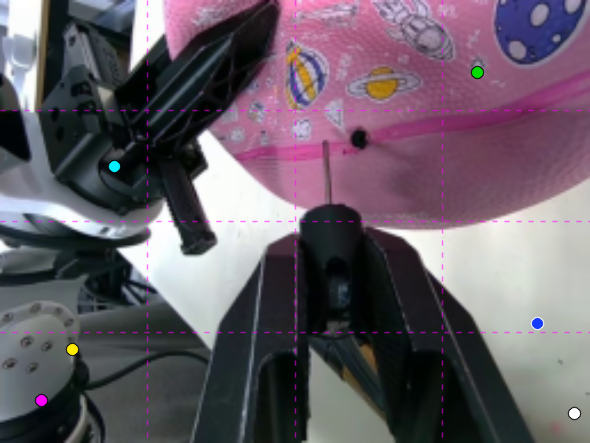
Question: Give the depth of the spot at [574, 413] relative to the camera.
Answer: approximately 158 millimetres

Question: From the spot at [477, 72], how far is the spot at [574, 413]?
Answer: approximately 160 millimetres

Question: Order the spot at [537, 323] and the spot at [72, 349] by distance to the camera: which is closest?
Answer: the spot at [537, 323]

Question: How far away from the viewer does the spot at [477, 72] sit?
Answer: approximately 94 millimetres

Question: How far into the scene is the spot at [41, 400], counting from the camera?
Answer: approximately 207 millimetres

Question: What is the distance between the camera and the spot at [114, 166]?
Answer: approximately 143 millimetres

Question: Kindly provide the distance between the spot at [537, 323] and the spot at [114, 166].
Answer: approximately 201 millimetres

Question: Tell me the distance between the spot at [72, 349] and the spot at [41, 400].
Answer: approximately 30 millimetres

